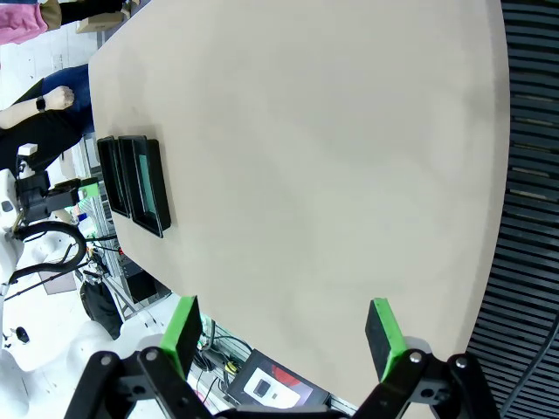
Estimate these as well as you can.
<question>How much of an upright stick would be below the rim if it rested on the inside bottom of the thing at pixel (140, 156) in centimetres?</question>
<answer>2.5</answer>
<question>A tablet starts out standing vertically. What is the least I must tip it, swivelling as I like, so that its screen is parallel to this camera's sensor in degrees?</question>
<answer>43</answer>
